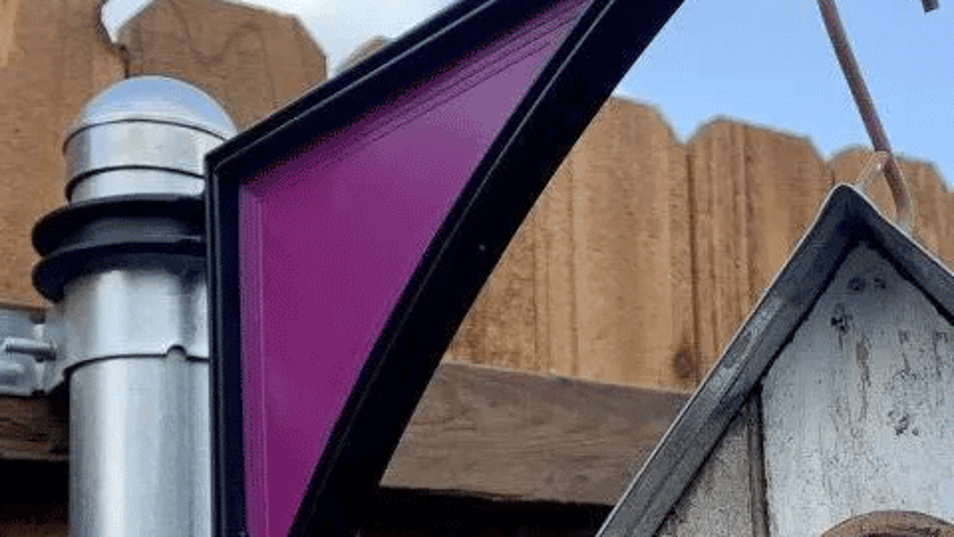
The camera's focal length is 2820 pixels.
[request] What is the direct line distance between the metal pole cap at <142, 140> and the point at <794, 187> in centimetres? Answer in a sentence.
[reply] In the real scene, the metal pole cap at <142, 140> and the point at <794, 187> are separated by 45.1 cm, point to point.
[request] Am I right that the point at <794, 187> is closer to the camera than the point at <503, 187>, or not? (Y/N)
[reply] N
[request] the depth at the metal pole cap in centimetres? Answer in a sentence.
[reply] From where the picture was taken, the metal pole cap is about 97.5 cm away.
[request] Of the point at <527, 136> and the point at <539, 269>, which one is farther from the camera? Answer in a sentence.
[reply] Between the point at <527, 136> and the point at <539, 269>, the one that lies farther from the camera is the point at <539, 269>.
